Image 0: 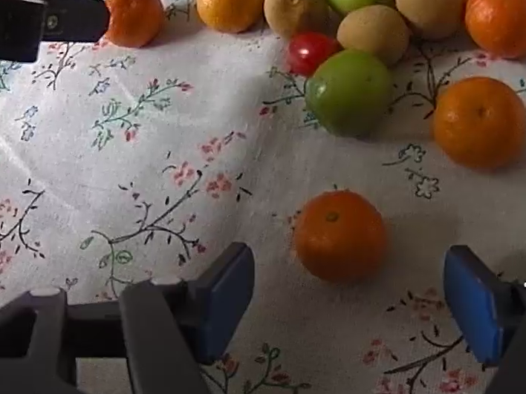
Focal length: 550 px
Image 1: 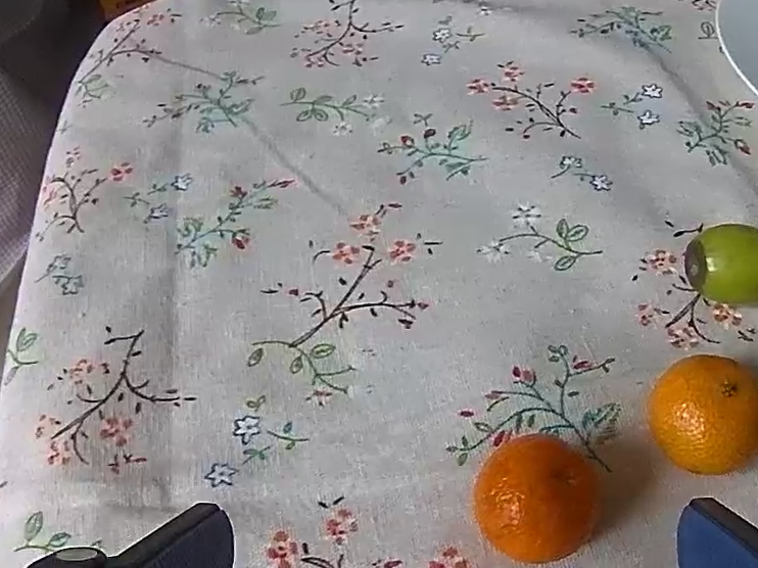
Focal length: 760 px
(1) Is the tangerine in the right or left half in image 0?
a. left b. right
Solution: b.
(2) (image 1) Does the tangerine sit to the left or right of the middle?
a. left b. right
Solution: b.
